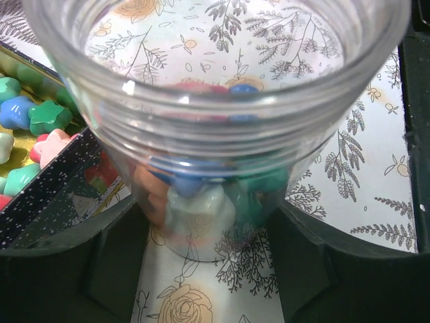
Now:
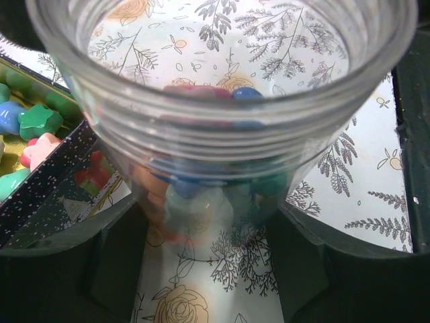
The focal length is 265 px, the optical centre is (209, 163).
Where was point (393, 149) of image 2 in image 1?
[401, 156]
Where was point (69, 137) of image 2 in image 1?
[81, 134]
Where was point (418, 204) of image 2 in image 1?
[424, 211]
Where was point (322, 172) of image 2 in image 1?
[329, 176]
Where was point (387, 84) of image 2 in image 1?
[396, 90]
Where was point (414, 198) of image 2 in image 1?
[421, 205]
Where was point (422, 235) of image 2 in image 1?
[428, 242]
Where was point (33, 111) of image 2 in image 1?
[44, 106]
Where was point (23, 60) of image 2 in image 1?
[34, 55]
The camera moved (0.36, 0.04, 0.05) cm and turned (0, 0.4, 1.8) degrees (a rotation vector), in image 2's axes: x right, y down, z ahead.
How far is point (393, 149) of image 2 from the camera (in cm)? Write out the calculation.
In image 1: (401, 156)
Lens distortion: small
Corrected for the turn = (401, 156) rotated by (0, -0.4, -1.8) degrees = (398, 150)
Disparity in x = 398 - 393 = 5 px, too small to triangulate
Depth by eye ~ 17.3 cm
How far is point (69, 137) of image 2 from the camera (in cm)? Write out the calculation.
In image 1: (81, 134)
Lens distortion: small
Corrected for the turn = (81, 134) rotated by (0, -0.4, -1.8) degrees = (78, 138)
Disparity in x = 78 - 69 = 9 px, too small to triangulate
Depth by eye ~ 10.6 cm
